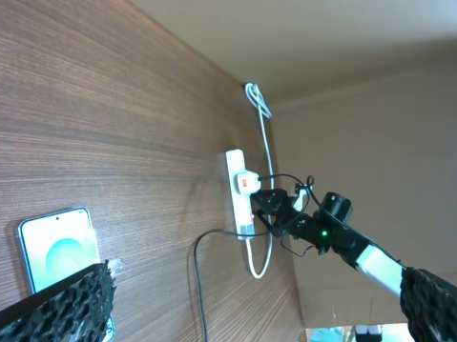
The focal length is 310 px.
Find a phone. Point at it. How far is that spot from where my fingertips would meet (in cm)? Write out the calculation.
Where the fingertips would meet: at (259, 282), depth ≈ 9.5 cm
Phone: at (57, 233), depth ≈ 29.4 cm
Ahead = object depth - fingertip depth = 29.4 - 9.5 = 19.9 cm
Right of the fingertips ≈ -19.6 cm
Down from the fingertips ≈ 2.5 cm
Total distance = √(ahead² + right² + down²) = √(19.9² + (-19.6)² + 2.5²) = 28.0 cm
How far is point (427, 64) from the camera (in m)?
0.939
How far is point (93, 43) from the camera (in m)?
0.388
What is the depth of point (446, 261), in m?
0.931
